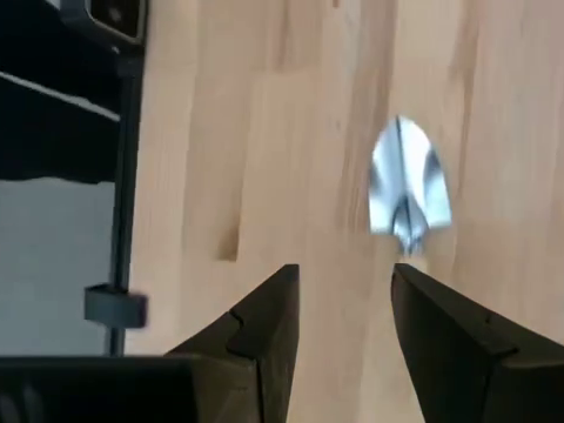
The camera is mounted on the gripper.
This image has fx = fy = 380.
Depth-wise, of the spot at (423, 25) and the spot at (119, 19), the nearer is the spot at (423, 25).
Of the spot at (202, 297) and the spot at (387, 109), the one farther from the camera is the spot at (202, 297).
The camera sees the spot at (289, 354) at a depth of 3 in.
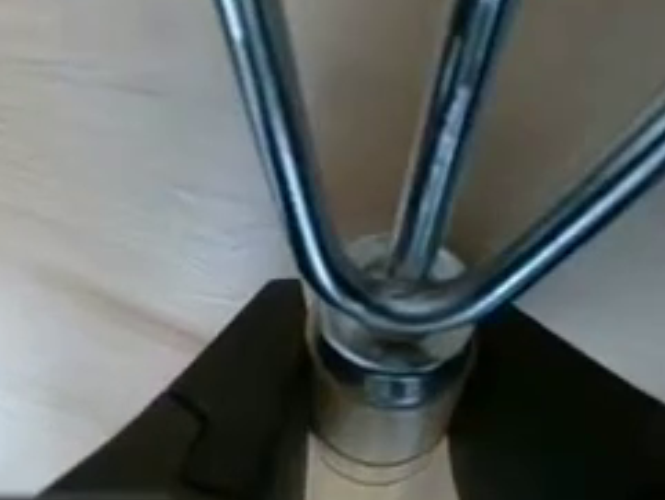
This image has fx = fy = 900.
Depth-wise, of the spot at (318, 109) and the spot at (230, 272), the nearer is the spot at (318, 109).
Of the spot at (158, 244) and the spot at (360, 448), the one farther from the camera is the spot at (158, 244).
The camera sees the spot at (9, 87) at a depth of 4 in.
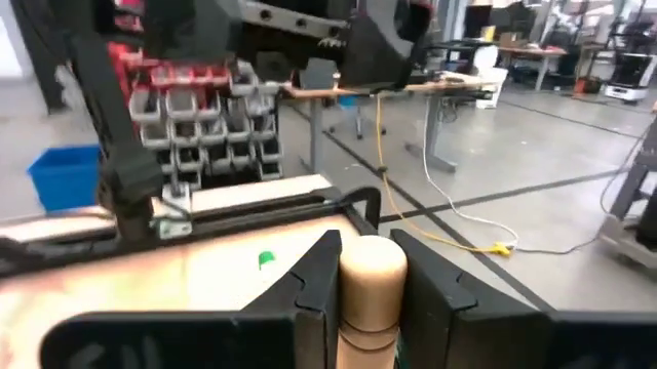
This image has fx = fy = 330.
Depth-wise, of the spot at (330, 260) and the spot at (44, 78), the nearer is the spot at (330, 260).
Of the spot at (465, 240) and the spot at (22, 133), the one farther from the camera is the spot at (22, 133).
The camera sees the spot at (213, 300) at a depth of 18 in.
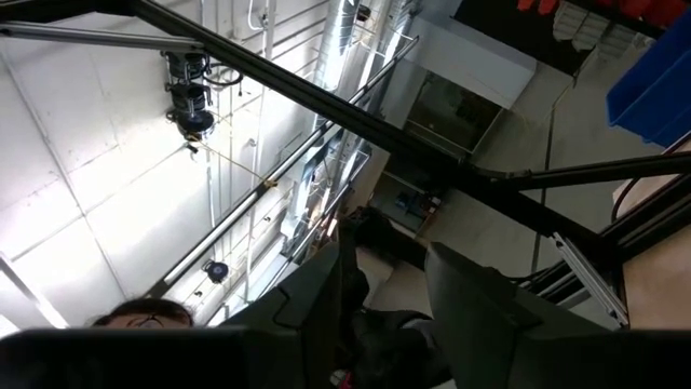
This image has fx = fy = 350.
Depth-wise, of the spot at (247, 311) and the spot at (82, 68), the nearer is the spot at (247, 311).
Of the spot at (334, 75) and the spot at (130, 116), the one farther from the camera is the spot at (334, 75).
The camera sees the spot at (640, 239) at a depth of 20 in.
